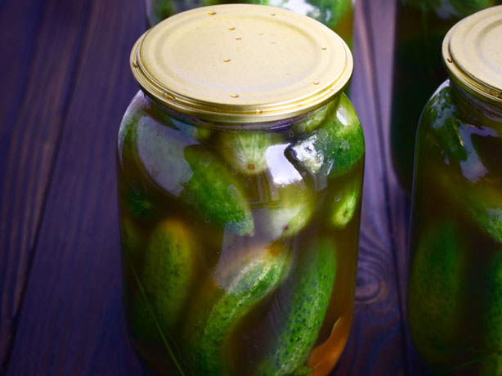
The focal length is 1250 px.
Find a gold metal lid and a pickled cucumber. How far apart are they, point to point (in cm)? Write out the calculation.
Gold metal lid: at (242, 63), depth ≈ 48.9 cm
Pickled cucumber: at (300, 322), depth ≈ 51.2 cm
Difference across the image ≈ 10.6 cm
Depth difference = 51.2 - 48.9 = 2.3 cm
Total distance = √(difference across the image² + depth difference²) = √(10.6² + 2.3²) = 10.8 cm
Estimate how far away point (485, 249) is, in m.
0.503
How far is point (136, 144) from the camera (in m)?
0.496
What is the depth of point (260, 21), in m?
0.524
